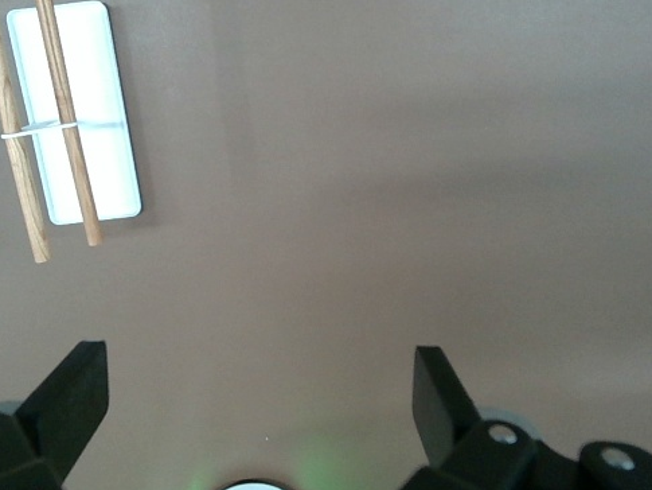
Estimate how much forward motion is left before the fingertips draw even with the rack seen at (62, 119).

13.0 in

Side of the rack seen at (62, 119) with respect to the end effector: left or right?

Left

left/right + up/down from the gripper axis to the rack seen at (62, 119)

8.2 in to the left; 3.5 in up

